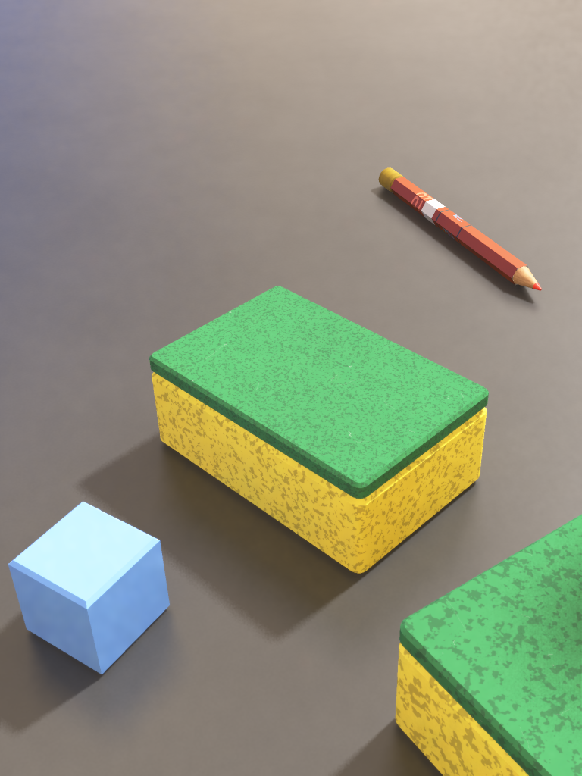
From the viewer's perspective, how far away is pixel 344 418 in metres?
0.29

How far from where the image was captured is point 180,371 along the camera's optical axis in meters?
0.32

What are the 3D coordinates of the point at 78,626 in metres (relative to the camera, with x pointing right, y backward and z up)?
(-0.055, -0.261, -0.061)

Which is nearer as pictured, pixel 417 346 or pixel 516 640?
pixel 516 640

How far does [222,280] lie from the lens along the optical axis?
1.413 ft

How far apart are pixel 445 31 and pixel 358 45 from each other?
0.06 metres

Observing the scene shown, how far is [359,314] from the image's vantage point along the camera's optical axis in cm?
40.6

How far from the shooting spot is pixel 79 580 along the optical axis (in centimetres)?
25.9

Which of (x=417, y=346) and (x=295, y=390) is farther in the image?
(x=417, y=346)

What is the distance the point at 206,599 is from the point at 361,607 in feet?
0.15

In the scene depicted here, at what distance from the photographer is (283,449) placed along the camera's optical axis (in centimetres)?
29.1

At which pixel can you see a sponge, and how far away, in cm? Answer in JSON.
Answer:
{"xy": [320, 423], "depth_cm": 29.4}

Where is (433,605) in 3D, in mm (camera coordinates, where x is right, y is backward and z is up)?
(33, -237, -51)

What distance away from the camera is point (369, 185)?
500 mm

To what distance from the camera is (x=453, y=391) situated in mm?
304

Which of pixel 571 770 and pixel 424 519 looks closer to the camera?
pixel 571 770

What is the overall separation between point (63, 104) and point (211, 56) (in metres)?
0.11

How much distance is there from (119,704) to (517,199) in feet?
1.04
